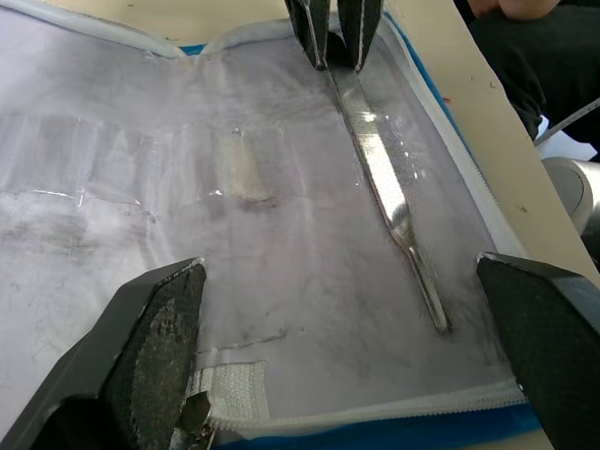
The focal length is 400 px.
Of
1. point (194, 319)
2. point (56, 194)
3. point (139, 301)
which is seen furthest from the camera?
point (56, 194)

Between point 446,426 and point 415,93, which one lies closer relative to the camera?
point 446,426

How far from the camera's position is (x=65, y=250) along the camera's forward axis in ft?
0.331

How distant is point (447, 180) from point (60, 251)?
4.36 inches

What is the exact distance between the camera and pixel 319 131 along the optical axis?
135mm

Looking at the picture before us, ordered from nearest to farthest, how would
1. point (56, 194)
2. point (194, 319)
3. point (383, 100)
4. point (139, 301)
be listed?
point (139, 301) < point (194, 319) < point (56, 194) < point (383, 100)

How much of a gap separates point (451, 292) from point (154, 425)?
0.073 m

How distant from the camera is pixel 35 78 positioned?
0.141 meters

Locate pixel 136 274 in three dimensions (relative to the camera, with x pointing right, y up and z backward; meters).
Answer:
(-0.041, -0.013, -0.100)

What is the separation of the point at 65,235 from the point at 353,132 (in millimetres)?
92

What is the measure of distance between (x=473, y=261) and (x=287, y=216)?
0.171 feet

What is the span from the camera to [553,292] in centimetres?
6.9

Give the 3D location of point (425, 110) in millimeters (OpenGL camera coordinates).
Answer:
(45, 41, -143)

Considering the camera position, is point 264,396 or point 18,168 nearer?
point 264,396

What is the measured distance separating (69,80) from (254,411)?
13.1 cm

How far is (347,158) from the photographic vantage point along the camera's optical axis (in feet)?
0.419

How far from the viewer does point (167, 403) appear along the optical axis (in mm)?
70

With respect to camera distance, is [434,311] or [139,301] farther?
[434,311]

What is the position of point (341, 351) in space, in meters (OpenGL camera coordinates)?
(0.009, -0.029, -0.091)

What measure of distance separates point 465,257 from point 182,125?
0.321 feet

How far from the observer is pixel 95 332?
6.3 cm

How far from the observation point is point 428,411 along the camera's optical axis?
8.3 centimetres

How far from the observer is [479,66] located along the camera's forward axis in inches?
7.01
